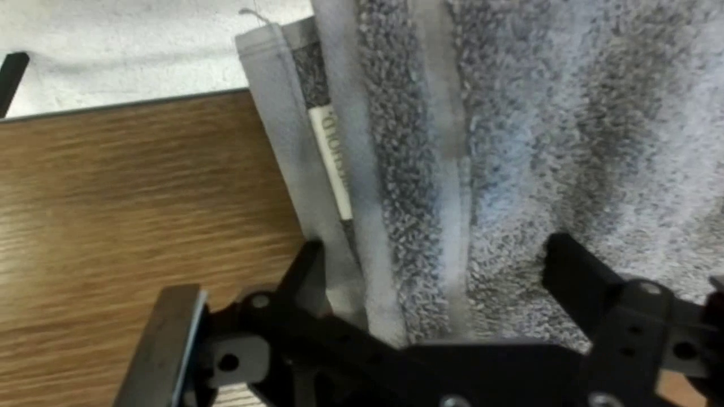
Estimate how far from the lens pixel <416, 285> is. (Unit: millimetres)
151 millimetres
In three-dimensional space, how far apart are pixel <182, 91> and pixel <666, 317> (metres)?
0.809 metres
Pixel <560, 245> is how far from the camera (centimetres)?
14.8 centimetres
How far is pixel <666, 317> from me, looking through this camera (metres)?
0.101 metres
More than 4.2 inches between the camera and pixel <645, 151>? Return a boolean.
true
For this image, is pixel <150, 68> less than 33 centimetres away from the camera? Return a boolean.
false
